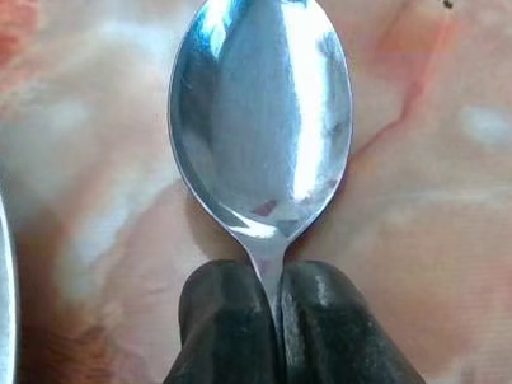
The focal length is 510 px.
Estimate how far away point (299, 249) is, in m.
0.12
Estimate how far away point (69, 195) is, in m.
0.12
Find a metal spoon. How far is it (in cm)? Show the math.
Position in the image: (259, 104)
Endpoints: (177, 159), (346, 159)
Size in pixels = 346 - 177 = 169 px
Actual size ≈ 4.0 cm
Distance from the camera = focal length × actual size / size in pixels = 510 × 4.0 / 169 = 12.1 cm
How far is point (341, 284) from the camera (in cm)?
8.0
